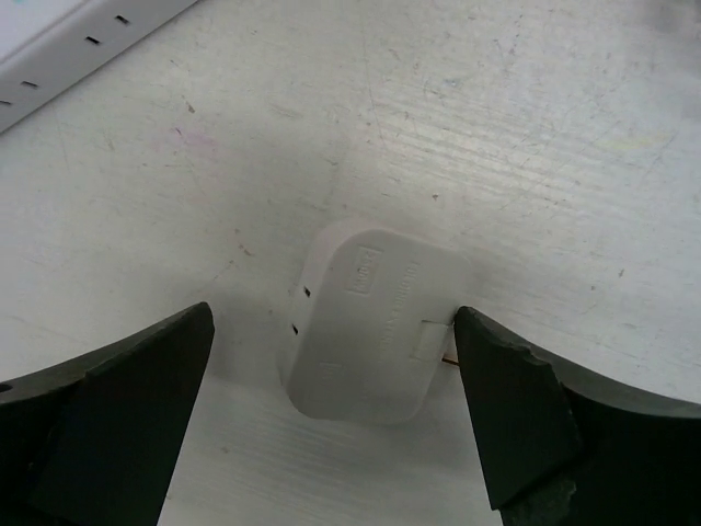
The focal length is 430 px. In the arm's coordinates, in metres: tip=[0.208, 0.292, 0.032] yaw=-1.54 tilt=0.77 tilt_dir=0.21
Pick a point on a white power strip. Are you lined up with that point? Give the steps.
White power strip: pixel (55, 41)
Where the gripper would land, going straight down: (332, 317)
Offset right in the image ≈ -0.087 m
Offset up in the image ≈ 0.090 m
Image right, in the arm's axes = (cos(yaw), sin(yaw)) = (cos(-1.54), sin(-1.54)) = (0.031, -1.000)
Image up, in the arm's axes = (-sin(yaw), cos(yaw)) = (1.000, 0.031)
Move = offset right × image right + offset up × image up = -0.087 × (0.031, -1.000) + 0.090 × (1.000, 0.031) = (0.087, 0.090) m
New position = tip + move = (0.208, 0.292) + (0.087, 0.090) = (0.295, 0.382) m
Length of the move = √(0.087² + 0.090²) = 0.125 m
Lined up (within 0.02 m)? 0.125 ≥ 0.02, so no
